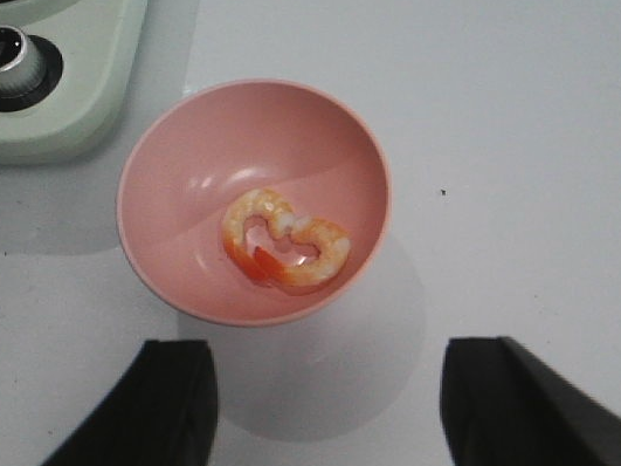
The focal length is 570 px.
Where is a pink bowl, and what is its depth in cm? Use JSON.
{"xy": [237, 137], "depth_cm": 32.5}
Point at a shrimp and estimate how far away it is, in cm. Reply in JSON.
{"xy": [266, 204], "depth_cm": 32.9}
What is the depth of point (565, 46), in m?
0.387
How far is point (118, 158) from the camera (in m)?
0.360
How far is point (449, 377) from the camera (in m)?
0.107
